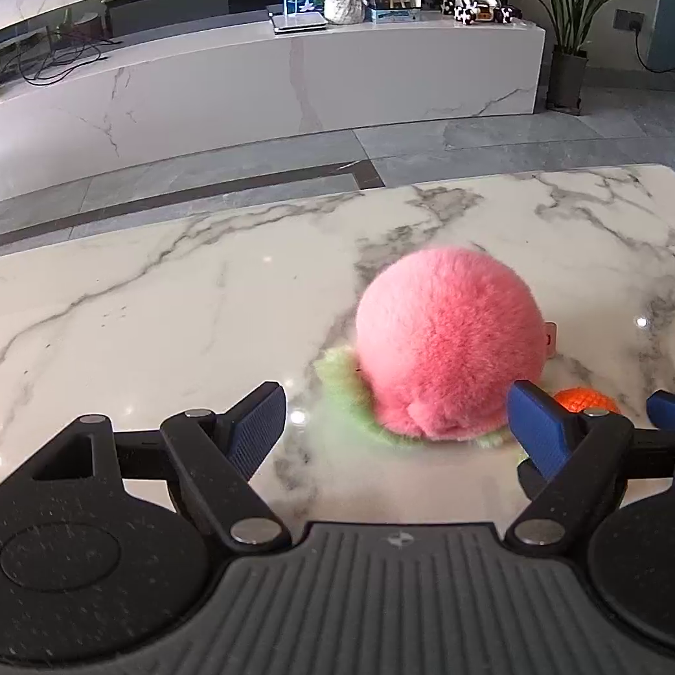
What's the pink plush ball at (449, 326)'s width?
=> 8 cm
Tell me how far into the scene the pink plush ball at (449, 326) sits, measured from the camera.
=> 18 cm
